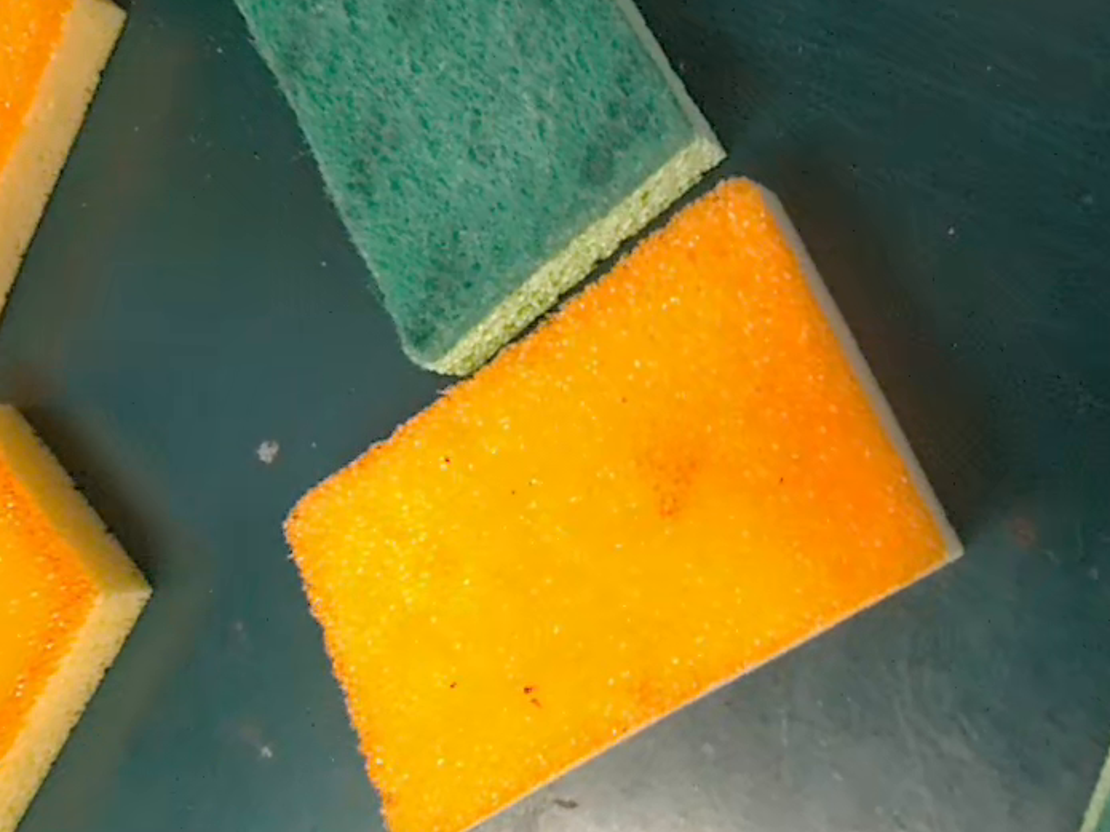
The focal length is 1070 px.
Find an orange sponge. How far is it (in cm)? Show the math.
Pixel: (654, 502)
Endpoints: (496, 359), (686, 703)
Span in pixels = √((686 − 496)² + (703 − 359)²) = 393 px
Physical span ≈ 6.7 cm
Depth = focal length × physical span / span in pixels = 1070 × 6.7 / 393 = 18.2 cm
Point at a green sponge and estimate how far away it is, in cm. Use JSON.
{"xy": [451, 35], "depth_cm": 20.9}
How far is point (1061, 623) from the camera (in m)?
0.175
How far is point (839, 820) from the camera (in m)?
0.187
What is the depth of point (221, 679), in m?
0.248
